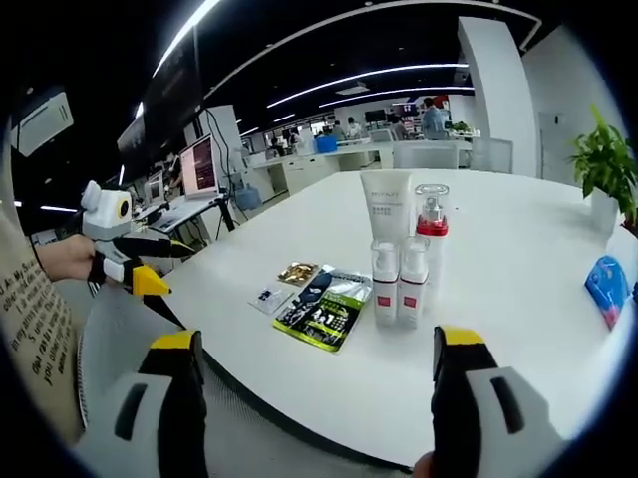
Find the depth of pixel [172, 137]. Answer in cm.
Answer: 59.6 cm
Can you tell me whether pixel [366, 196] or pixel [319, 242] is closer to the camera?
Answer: Pixel [366, 196]
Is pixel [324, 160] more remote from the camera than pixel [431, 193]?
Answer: Yep
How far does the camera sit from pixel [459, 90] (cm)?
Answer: 342.4 cm
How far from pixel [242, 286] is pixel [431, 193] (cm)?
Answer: 37.3 cm
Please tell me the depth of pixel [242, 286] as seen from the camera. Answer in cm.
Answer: 40.4 cm
